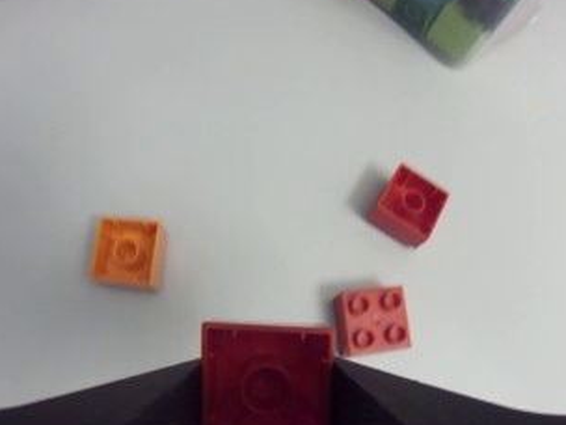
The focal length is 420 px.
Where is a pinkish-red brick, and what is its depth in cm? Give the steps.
Position in the image: (373, 317)
Edge pixels: (368, 287), (374, 352)
Size in the image = √((374 − 368)² + (352 − 287)²) = 65 px
Physical size ≈ 3.1 cm
Depth = focal length × physical size ÷ size in the image = 420 × 3.1 ÷ 65 = 20.0 cm
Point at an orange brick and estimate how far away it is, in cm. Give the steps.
Position in the image: (127, 252)
Edge pixels: (124, 286), (131, 219)
Size in the image = √((131 − 124)² + (286 − 219)²) = 67 px
Physical size ≈ 3.3 cm
Depth = focal length × physical size ÷ size in the image = 420 × 3.3 ÷ 67 = 20.7 cm
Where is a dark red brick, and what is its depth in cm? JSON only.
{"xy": [265, 386], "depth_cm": 10.0}
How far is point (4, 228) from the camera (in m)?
0.21
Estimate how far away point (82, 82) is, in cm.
24.4
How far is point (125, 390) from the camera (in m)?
0.07
